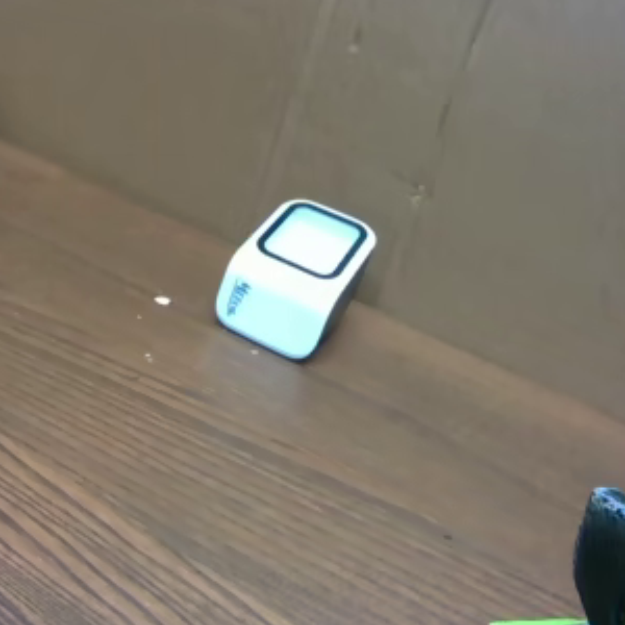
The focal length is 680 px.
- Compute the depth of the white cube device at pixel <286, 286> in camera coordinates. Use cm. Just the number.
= 51
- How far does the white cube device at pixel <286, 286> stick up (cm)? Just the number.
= 9
